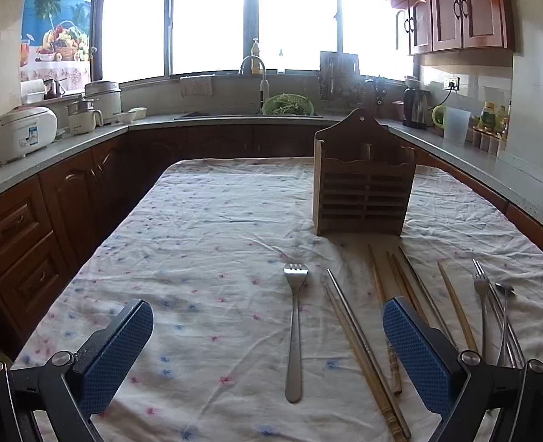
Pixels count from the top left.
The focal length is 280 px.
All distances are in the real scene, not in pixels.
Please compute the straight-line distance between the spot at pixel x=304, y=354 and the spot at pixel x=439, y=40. Roughly 161.4 centimeters.
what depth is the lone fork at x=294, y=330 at Roughly 25.3 centimeters.
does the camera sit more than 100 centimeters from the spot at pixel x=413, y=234 No.
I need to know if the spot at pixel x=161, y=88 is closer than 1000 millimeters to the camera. No.
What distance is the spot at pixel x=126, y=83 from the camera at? Roughly 179.7 centimeters.
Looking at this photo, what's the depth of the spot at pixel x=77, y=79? Roughly 159.0 centimeters.
